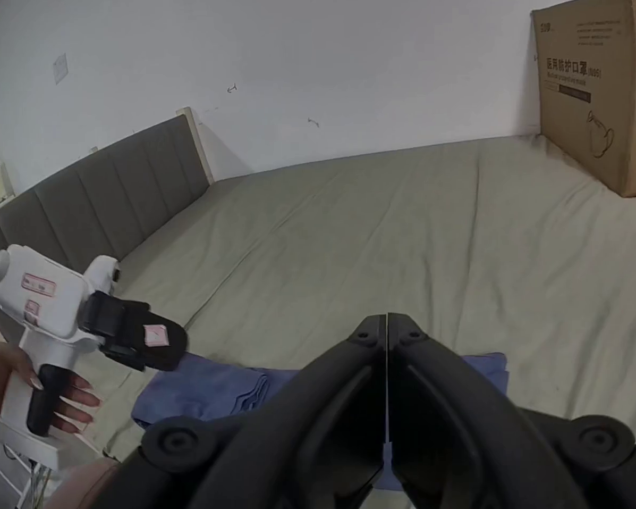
(1) Is point [420, 290] in excess of 0.32 m from the lens?
Solution: Yes.
(2) Looking at this photo, is point [613, 132] or point [294, 125] farther from where the picture was taken?
Solution: point [294, 125]
(3) I'm trying to figure out if point [215, 217] or point [619, 308] is closer to the camera. Which?
Solution: point [619, 308]
(4) Please estimate how far point [613, 132] lies from point [215, 217]. In meters, please. Digits only.
Solution: 1.197
